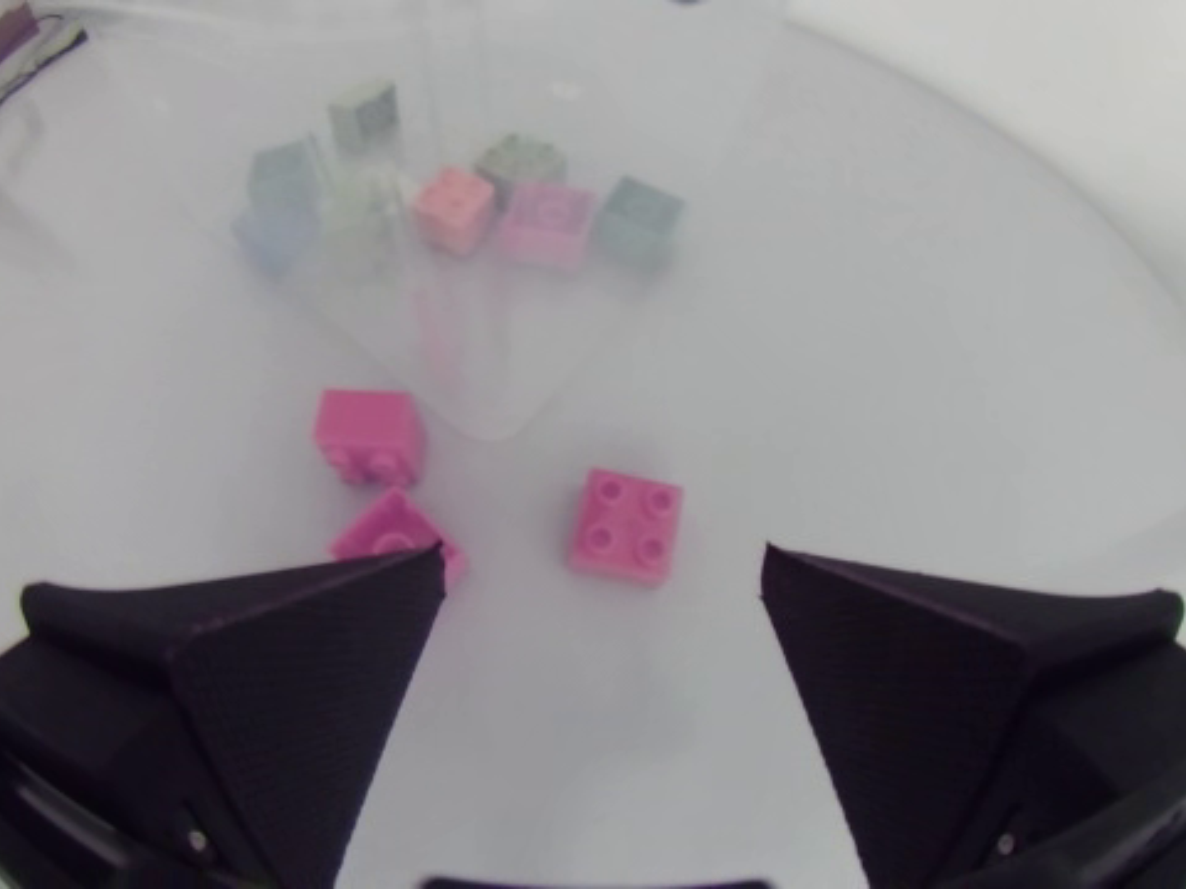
- What width must the gripper clear to close on the pink brick at (628, 507)?
[A] 0.9 centimetres
[B] 5.7 centimetres
[C] 1.7 centimetres
[D] 3.1 centimetres
- D
